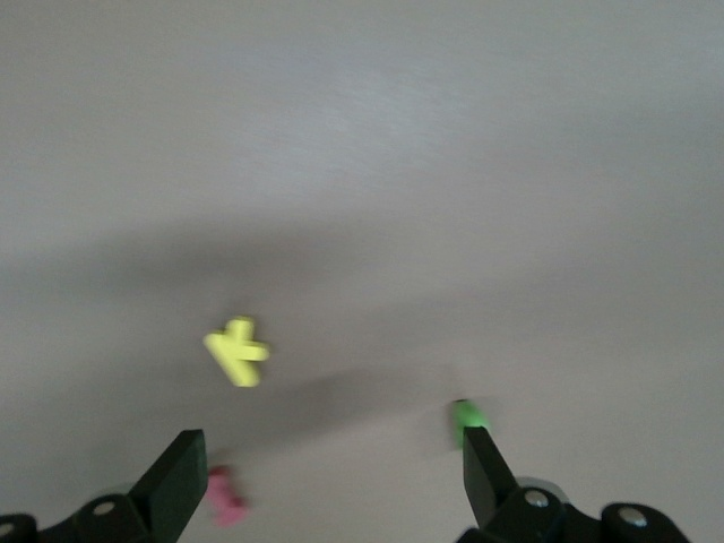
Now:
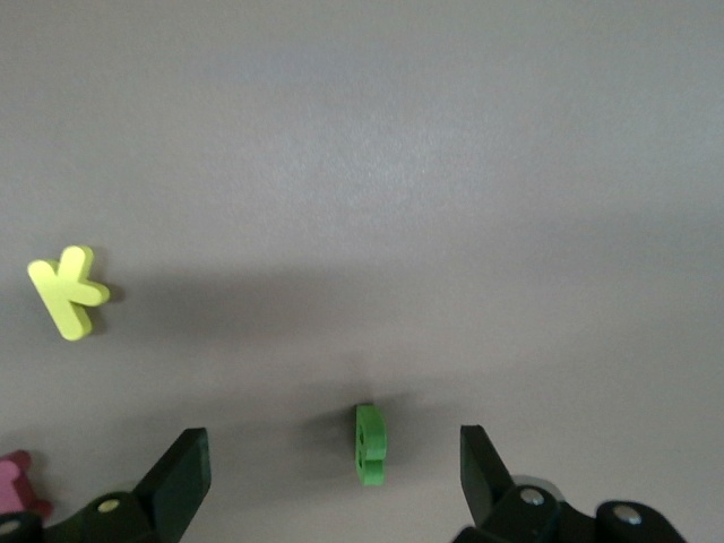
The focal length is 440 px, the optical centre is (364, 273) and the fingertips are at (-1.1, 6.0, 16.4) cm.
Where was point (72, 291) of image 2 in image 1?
[238, 351]
